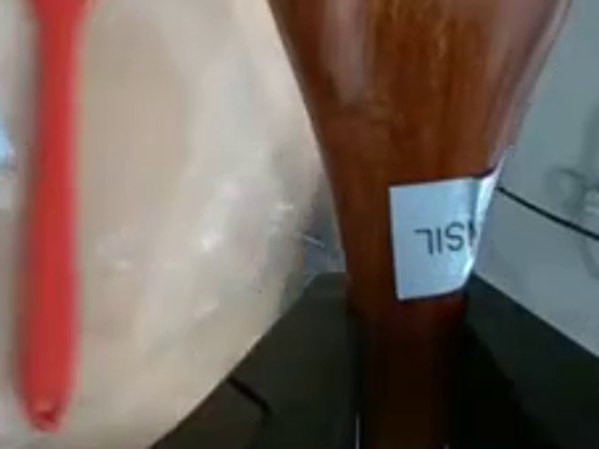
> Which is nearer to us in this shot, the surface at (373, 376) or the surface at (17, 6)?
The surface at (373, 376).
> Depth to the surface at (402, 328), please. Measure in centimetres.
~8.9 cm.
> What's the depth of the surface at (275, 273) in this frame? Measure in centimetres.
~32.9 cm.
